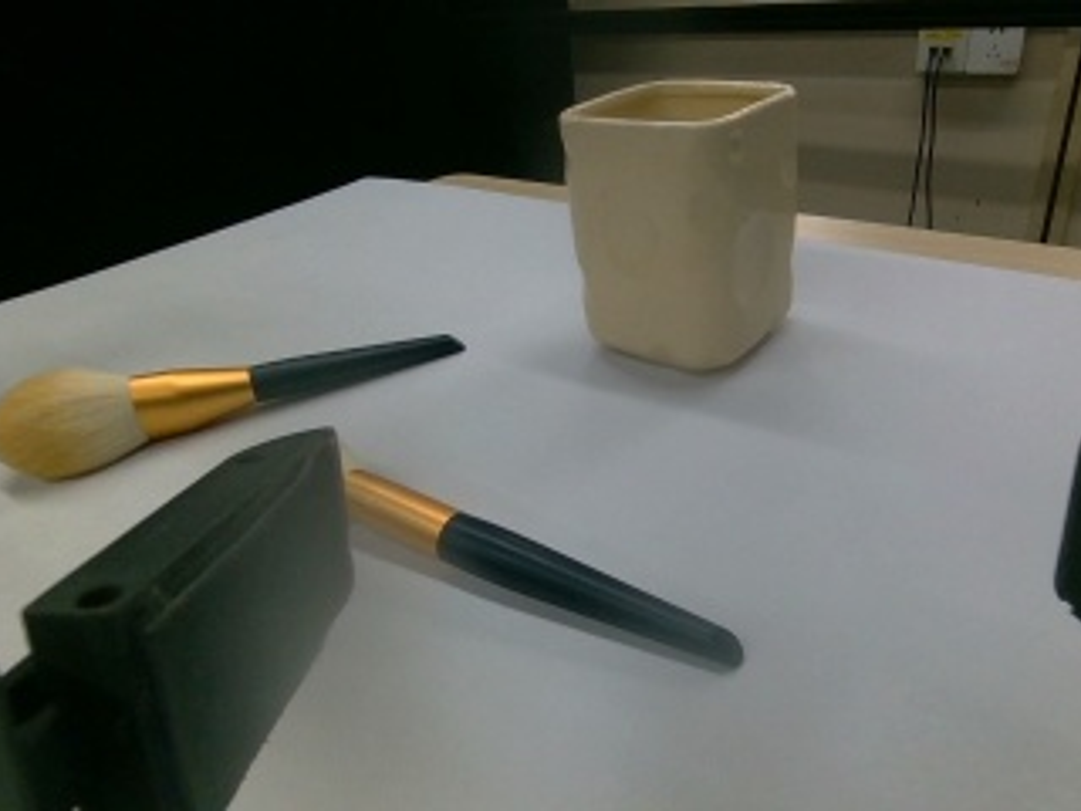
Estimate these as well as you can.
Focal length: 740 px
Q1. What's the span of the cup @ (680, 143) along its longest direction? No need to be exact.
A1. close to 13 cm

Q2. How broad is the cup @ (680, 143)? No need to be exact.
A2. roughly 10 cm

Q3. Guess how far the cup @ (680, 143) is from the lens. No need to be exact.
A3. 27 cm from the camera.

